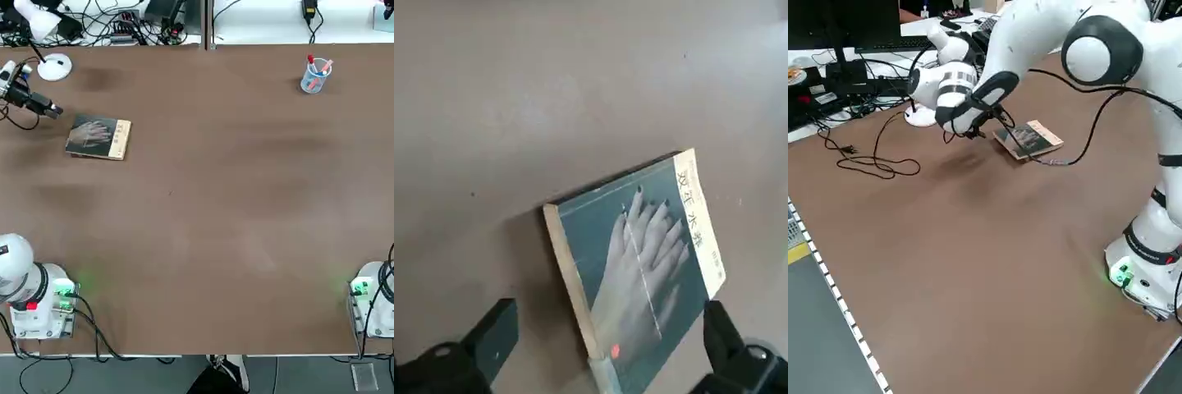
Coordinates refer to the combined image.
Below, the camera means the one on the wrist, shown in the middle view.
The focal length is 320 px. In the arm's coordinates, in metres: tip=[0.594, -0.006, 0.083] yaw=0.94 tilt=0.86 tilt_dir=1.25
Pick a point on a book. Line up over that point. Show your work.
Book: at (636, 263)
Spot straight below the gripper: (524, 285)
Offset right in the picture ≈ 0.082 m
Offset up in the picture ≈ 0.012 m
Picture right, in the arm's axes = (cos(yaw), sin(yaw)) = (cos(0.94), sin(0.94)) = (0.590, 0.808)
Picture up, in the arm's axes = (-sin(yaw), cos(yaw)) = (-0.808, 0.590)
Move = offset right · picture right + offset up · picture up = 0.082 · (0.590, 0.808) + 0.012 · (-0.808, 0.590) = (0.039, 0.073) m
New position = tip + move = (0.594, -0.006) + (0.039, 0.073) = (0.633, 0.067) m
Distance to move = √(0.039² + 0.073²) = 0.083 m
Lined up to begin with (within 0.02 m)? 0.083 ≥ 0.02, so no
